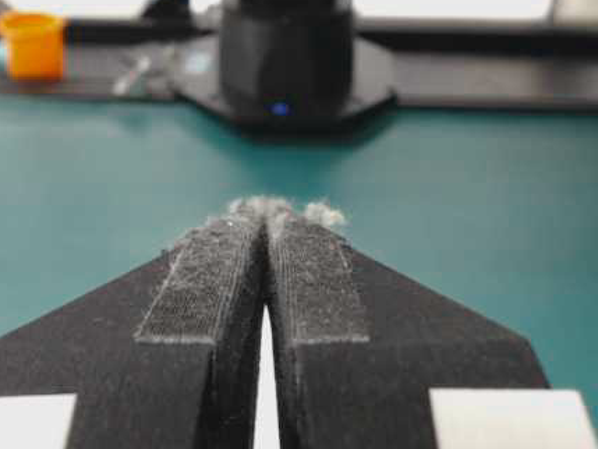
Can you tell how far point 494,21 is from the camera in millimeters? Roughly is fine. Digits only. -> 974
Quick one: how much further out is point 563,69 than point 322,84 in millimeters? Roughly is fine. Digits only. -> 136
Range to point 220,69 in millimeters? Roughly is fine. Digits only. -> 813
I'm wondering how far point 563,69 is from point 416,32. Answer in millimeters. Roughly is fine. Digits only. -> 156
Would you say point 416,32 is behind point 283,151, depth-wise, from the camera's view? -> yes
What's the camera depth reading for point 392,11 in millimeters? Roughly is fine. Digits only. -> 1049
